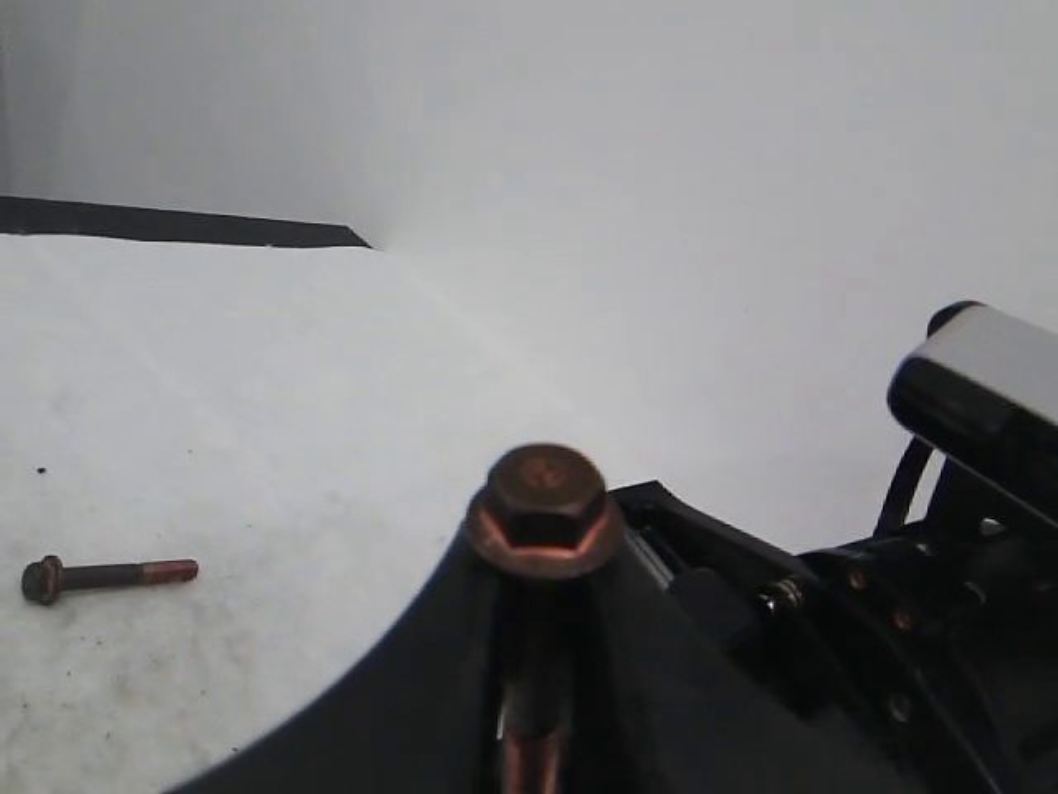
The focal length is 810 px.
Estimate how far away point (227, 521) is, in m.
0.439
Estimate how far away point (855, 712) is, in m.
0.167
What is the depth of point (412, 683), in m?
0.074
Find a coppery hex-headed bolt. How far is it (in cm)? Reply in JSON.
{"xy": [541, 520], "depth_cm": 9.5}
